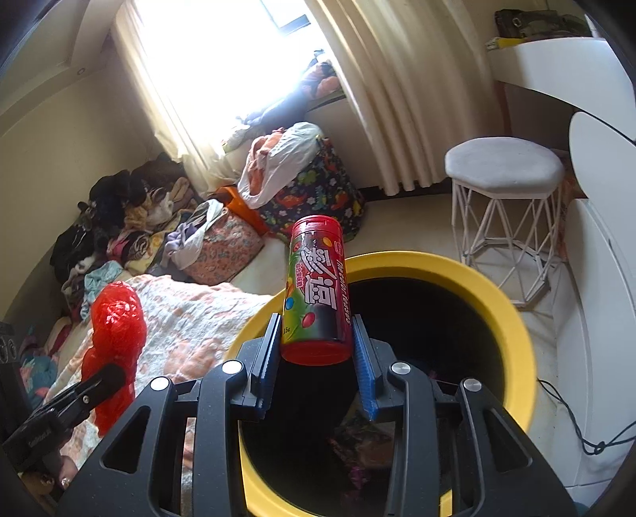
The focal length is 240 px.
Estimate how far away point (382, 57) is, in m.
0.726
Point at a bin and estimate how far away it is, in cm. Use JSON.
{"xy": [512, 318], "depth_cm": 13.4}
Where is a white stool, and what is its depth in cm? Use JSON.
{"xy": [505, 191], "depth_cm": 38.5}
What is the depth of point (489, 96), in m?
0.652
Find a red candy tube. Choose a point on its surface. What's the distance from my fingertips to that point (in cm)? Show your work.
Where the fingertips would meet: pixel (318, 328), depth ≈ 12.9 cm
Red candy tube: pixel (315, 290), depth ≈ 11.8 cm
Forward = object depth - fingertip depth = 11.8 - 12.9 = -1.1 cm
Right of the fingertips ≈ -0.1 cm
Down from the fingertips ≈ -2.3 cm
Straight-line distance = sqrt(forward^2 + right^2 + down^2) = sqrt((-1.1)^2 + (-0.1)^2 + (-2.3)^2) = 2.6 cm
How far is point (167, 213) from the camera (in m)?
1.539
